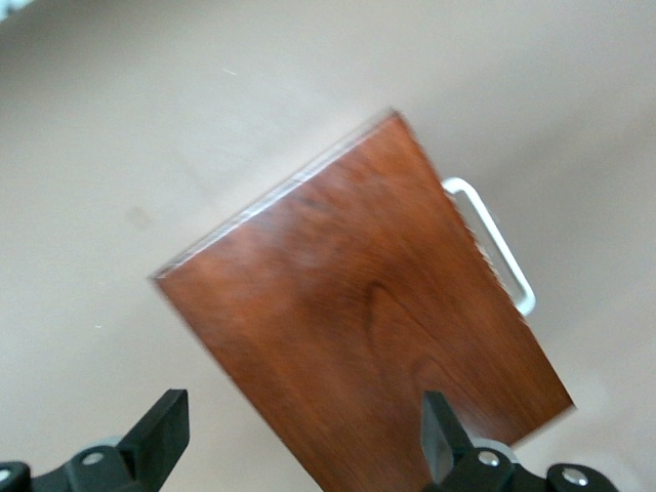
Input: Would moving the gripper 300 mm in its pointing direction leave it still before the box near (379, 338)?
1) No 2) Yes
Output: 1
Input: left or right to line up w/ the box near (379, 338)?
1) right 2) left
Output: 1
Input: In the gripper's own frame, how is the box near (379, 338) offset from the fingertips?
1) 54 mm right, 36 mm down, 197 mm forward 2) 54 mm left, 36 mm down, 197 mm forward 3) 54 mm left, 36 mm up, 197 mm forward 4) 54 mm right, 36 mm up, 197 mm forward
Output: 1
